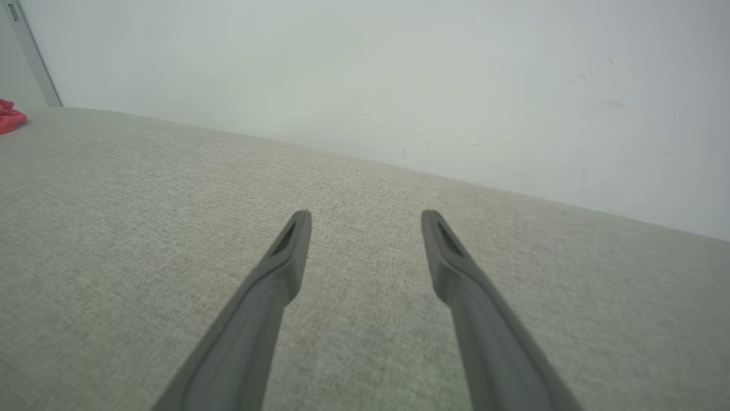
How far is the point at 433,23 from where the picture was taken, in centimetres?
Maybe 38.3cm.
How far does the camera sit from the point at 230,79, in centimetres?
53.0cm from the camera.
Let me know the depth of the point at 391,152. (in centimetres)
That's 49.6cm.
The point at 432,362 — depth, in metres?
It's about 0.114m away.
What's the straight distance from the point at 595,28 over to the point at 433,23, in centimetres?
About 20.0cm.
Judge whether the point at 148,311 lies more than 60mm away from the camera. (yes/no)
yes
